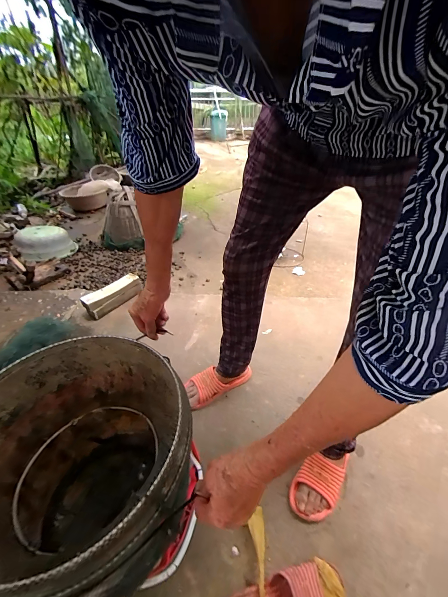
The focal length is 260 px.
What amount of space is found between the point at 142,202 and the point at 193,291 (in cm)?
90.5

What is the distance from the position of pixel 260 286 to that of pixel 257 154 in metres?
0.26

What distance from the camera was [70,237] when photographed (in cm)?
176.2

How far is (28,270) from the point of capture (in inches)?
49.62

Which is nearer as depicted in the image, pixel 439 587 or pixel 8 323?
pixel 439 587

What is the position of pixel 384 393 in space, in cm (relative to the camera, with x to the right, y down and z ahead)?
(12.5, 7.4, 20.6)

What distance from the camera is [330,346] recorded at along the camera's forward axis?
0.90 metres

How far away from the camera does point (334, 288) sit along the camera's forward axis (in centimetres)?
125.3

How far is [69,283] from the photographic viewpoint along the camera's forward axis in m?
1.35

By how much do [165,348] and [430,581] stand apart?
31.68 inches

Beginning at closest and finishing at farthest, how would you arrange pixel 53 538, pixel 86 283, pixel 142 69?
pixel 142 69, pixel 53 538, pixel 86 283

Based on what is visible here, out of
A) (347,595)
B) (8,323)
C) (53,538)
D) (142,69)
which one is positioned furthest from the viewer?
(8,323)

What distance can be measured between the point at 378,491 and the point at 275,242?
0.60 m

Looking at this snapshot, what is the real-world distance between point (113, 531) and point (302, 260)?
57.23 inches

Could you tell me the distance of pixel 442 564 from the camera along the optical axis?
0.50m

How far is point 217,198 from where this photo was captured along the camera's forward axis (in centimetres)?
250.8

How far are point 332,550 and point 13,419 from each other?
0.64m

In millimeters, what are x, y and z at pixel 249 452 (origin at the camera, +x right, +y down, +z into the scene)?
(28, 170, 290)

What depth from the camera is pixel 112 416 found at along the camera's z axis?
0.60 m

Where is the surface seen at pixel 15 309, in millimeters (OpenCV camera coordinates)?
(-845, 43, 1071)

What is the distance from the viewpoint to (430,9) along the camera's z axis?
0.10m

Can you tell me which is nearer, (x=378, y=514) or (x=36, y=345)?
(x=378, y=514)

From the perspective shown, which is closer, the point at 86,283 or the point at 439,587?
the point at 439,587
